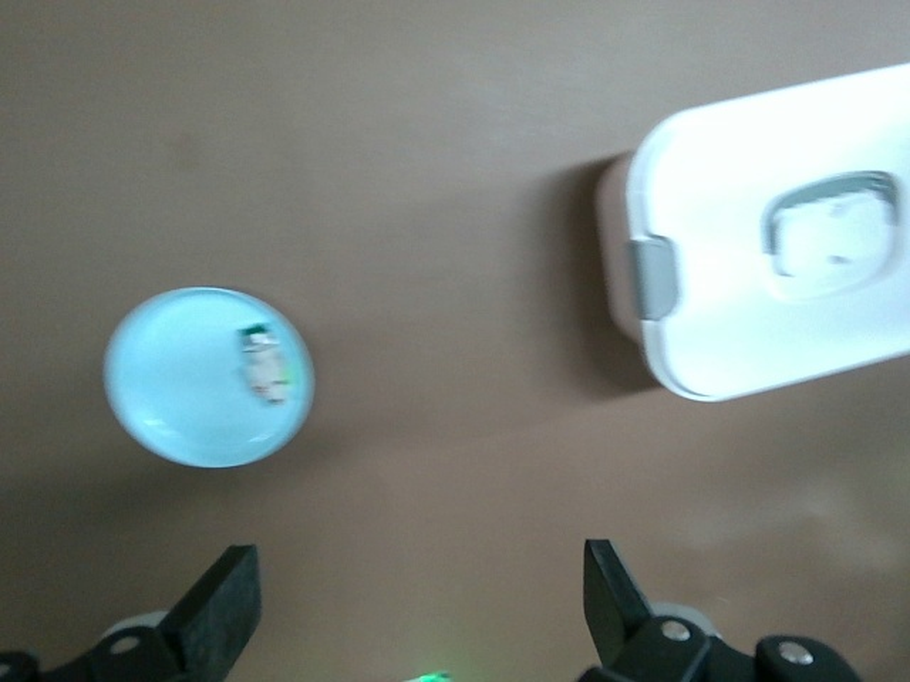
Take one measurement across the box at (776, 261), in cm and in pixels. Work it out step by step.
Real span ~ 24.2 cm
Endpoints: (743, 98), (801, 381)
Span in pixels = sqrt((801 - 743)**2 + (381 - 98)**2) = 289 px
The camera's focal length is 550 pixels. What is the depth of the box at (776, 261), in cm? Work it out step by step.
Distance from the camera = focal length * real span / span in pixels = 550 * 24.2 / 289 = 46.1 cm
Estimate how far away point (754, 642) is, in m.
0.734
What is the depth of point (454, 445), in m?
0.607
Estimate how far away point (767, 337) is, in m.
0.464
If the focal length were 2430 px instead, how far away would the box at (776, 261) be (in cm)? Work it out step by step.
Distance from the camera = focal length * real span / span in pixels = 2430 * 24.2 / 289 = 203.5 cm
